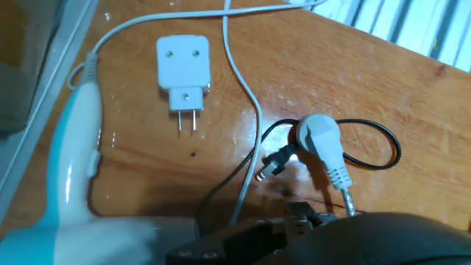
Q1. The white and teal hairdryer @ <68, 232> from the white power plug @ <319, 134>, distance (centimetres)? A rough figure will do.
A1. 21 cm.

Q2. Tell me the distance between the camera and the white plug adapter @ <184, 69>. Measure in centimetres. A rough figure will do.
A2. 28 cm.

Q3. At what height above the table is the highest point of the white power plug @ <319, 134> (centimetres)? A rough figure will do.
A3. 5 cm.

